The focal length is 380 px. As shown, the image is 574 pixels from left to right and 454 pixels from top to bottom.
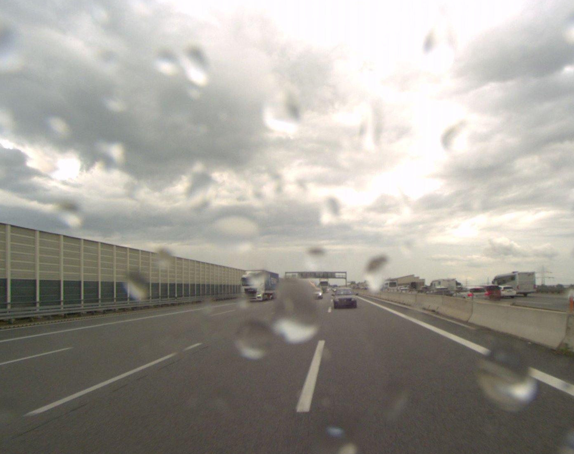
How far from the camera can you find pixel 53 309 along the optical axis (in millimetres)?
23839

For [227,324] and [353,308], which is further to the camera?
[353,308]

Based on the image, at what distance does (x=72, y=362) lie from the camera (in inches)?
372

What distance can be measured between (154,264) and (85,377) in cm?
3278

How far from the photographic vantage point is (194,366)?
26.9ft

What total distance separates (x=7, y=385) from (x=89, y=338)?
293 inches

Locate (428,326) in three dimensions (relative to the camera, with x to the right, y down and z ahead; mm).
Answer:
(5254, 3614, 12960)

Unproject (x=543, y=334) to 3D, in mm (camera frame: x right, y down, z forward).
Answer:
(6090, 2495, 7949)

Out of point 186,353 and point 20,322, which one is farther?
point 20,322

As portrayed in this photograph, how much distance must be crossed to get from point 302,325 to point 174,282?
101ft

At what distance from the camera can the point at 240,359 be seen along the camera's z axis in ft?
28.0

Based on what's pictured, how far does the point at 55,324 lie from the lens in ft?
70.9

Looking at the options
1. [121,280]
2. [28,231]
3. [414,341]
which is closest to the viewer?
[414,341]

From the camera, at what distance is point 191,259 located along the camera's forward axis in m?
48.6

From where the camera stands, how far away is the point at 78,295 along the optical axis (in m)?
28.1

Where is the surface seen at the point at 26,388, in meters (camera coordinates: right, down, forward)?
(-4.63, 2.95, 7.01)

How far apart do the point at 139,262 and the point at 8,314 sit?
14402 mm

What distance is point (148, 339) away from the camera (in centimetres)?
1338

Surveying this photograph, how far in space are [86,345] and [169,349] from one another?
3.48 m

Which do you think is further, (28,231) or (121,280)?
(121,280)

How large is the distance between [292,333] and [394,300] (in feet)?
64.7

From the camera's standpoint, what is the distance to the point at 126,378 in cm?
733

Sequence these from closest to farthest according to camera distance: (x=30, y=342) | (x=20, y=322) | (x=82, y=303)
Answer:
(x=30, y=342) → (x=20, y=322) → (x=82, y=303)
